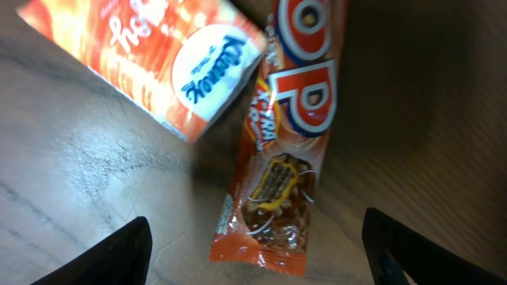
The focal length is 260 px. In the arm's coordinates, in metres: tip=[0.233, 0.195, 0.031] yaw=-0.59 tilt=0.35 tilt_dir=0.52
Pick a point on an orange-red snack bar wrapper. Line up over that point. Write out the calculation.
Orange-red snack bar wrapper: at (261, 237)
Spot straight below the gripper: (242, 211)
Error right in the image ≈ 0.009 m
Error up in the image ≈ -0.013 m
Image right, in the arm's axes = (cos(yaw), sin(yaw)) = (cos(-0.59), sin(-0.59)) = (0.831, -0.556)
Image up, in the arm's axes = (-sin(yaw), cos(yaw)) = (0.556, 0.831)
Move = error right × image right + error up × image up = 0.009 × (0.831, -0.556) + (-0.013) × (0.556, 0.831) = (0.000, -0.016) m
Goal = tip + move = (0.233, 0.195) + (0.000, -0.016) = (0.233, 0.179) m
Distance to move = √(0.000² + (-0.016)²) = 0.016 m
Lined up before moving (within 0.02 m)? 0.016 < 0.02, so yes
